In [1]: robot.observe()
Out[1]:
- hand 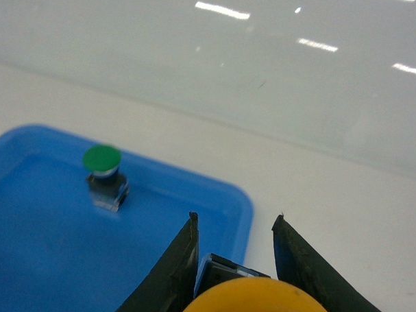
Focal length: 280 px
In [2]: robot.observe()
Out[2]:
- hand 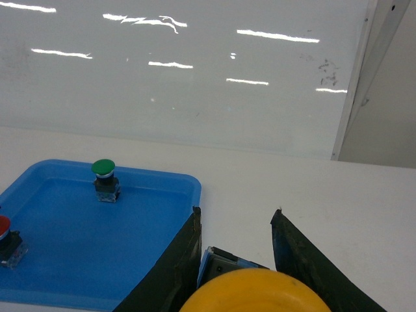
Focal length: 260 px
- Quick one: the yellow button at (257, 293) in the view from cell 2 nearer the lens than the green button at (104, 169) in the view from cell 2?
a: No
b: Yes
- b
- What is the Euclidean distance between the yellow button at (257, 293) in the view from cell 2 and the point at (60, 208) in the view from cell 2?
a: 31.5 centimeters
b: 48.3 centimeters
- b
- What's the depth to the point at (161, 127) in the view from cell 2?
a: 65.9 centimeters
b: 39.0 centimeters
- a
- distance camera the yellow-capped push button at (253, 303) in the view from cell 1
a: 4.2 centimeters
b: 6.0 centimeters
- b
